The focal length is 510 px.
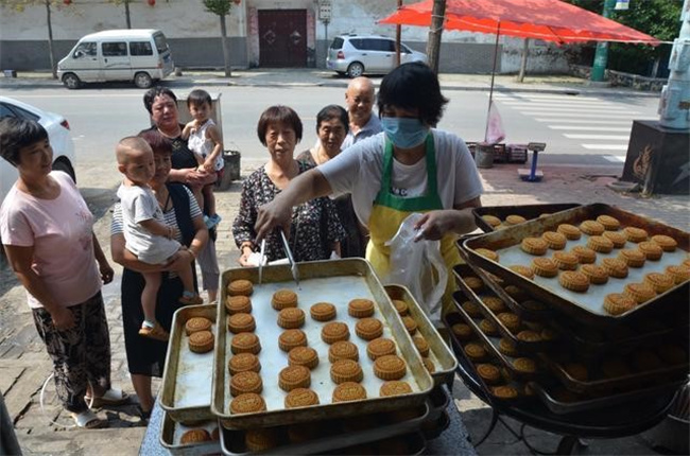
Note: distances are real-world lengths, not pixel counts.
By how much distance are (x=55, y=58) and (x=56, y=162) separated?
66.2ft

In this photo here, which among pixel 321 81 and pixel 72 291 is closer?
pixel 72 291

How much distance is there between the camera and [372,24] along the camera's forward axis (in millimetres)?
23703

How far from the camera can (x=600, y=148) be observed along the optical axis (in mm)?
11203

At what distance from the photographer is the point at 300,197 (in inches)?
87.5

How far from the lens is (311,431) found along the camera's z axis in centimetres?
140

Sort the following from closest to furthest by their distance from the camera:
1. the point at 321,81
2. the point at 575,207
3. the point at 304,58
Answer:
the point at 575,207 < the point at 321,81 < the point at 304,58

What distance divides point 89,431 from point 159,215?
4.54 ft

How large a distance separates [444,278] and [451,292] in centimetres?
9

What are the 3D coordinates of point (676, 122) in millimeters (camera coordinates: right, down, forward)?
(4967, -1581, 7684)

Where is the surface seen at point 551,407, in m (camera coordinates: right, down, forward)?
(0.69, 0.60, 1.71)

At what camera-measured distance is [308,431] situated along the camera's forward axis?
140 centimetres

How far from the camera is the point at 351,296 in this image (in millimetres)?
1887

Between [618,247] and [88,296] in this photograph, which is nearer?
[618,247]

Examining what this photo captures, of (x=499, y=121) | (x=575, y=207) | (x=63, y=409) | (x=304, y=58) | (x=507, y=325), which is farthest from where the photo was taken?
(x=304, y=58)

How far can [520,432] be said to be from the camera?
2734 mm

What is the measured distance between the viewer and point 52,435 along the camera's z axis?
10.0 feet

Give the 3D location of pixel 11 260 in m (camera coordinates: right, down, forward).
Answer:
(-1.74, 0.17, 2.67)

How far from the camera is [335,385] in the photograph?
57.9 inches

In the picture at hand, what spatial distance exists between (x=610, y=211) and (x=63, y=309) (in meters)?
2.86

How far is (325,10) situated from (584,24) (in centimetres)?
1689

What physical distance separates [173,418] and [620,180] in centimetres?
902

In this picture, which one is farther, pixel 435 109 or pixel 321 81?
pixel 321 81
